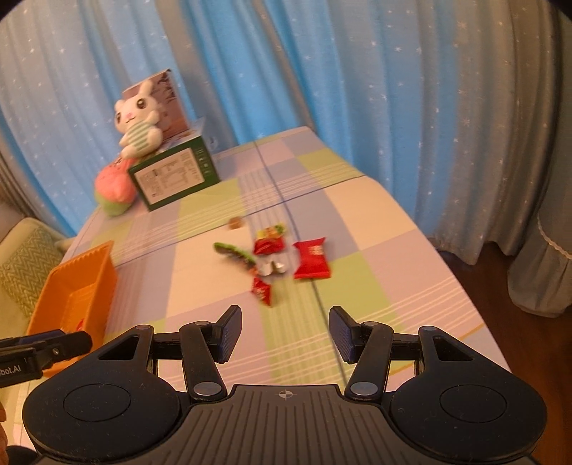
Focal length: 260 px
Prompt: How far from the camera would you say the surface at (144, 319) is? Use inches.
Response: Seen from the camera, the surface at (144, 319) lies at a depth of 14.5 in.

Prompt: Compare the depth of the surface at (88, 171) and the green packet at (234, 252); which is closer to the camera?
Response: Of the surface at (88, 171) and the green packet at (234, 252), the one in front from the camera's view is the green packet at (234, 252).

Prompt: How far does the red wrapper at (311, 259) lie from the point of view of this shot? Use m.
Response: The distance from the camera to the red wrapper at (311, 259) is 0.351 m.

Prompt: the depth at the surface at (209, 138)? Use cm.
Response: Seen from the camera, the surface at (209, 138) lies at a depth of 65.8 cm.

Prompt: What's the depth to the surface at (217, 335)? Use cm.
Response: In this image, the depth of the surface at (217, 335) is roughly 9.5 cm.

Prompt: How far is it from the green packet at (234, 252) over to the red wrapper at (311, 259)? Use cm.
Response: Between the green packet at (234, 252) and the red wrapper at (311, 259), the distance is 11.4 cm.

